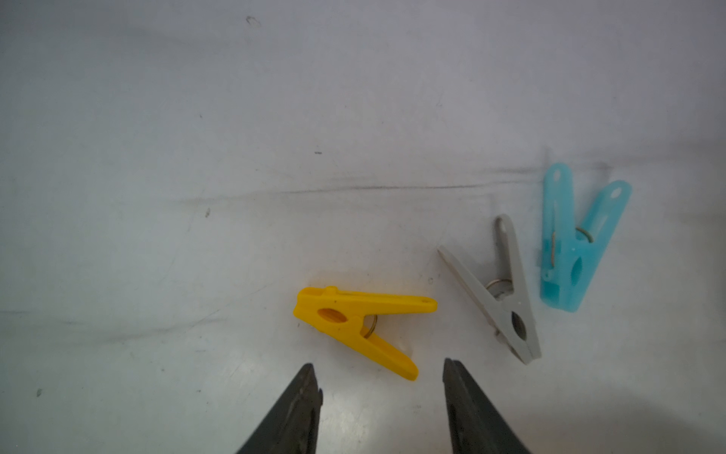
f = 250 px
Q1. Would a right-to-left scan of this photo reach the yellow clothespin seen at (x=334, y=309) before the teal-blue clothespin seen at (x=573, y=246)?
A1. no

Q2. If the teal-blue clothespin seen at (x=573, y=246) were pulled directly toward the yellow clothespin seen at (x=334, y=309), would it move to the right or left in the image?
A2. left

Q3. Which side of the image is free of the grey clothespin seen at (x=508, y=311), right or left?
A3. left

